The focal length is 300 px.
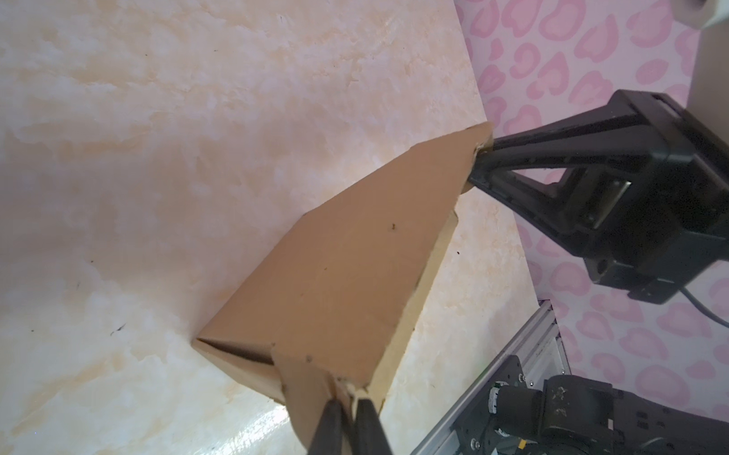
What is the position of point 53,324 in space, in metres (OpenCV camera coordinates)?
(-0.196, 0.057, 0.174)

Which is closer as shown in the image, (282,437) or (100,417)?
(100,417)

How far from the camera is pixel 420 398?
1.215 feet

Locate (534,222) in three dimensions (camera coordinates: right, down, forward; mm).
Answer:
(102, -2, 190)

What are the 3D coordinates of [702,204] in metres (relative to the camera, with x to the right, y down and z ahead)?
(0.141, -0.009, 0.136)

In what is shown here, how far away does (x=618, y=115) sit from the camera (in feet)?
0.546

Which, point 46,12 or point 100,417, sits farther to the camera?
point 46,12

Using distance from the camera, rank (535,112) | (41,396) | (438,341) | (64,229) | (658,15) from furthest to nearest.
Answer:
1. (535,112)
2. (658,15)
3. (438,341)
4. (64,229)
5. (41,396)

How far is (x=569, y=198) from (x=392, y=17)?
0.446m

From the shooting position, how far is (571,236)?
7.13 inches

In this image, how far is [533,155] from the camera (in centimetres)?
17.2

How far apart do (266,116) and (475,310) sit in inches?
15.91

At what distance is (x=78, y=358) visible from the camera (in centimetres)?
17.8

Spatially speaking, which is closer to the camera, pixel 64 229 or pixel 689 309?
pixel 64 229

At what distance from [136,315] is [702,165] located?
32.5 cm

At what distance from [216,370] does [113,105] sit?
207mm

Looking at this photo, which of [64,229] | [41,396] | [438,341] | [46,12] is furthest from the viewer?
[438,341]

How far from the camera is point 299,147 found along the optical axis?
0.330m

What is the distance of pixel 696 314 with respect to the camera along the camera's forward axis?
0.550 meters

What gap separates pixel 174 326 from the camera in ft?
0.711

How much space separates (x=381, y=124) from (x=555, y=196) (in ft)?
0.929

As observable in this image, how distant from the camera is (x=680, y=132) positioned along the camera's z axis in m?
0.153

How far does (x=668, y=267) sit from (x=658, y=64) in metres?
0.575
